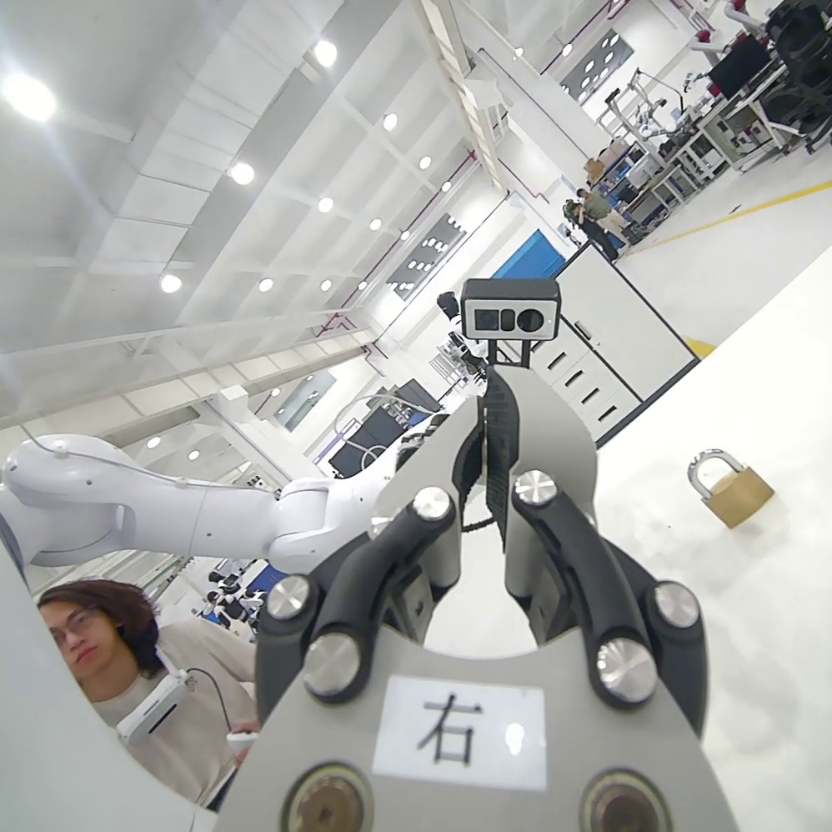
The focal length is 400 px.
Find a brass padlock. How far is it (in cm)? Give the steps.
Position in the image: (739, 492)
Edge pixels: (705, 504), (743, 467)
Size in the image = sqrt((743 - 705)^2 + (504 - 467)^2) = 53 px
True size: about 3.9 cm
Depth = focal length * true size / size in the image = 400 * 3.9 / 53 = 29.4 cm
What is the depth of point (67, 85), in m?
2.043
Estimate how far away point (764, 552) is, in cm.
26.4
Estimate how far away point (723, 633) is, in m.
0.247
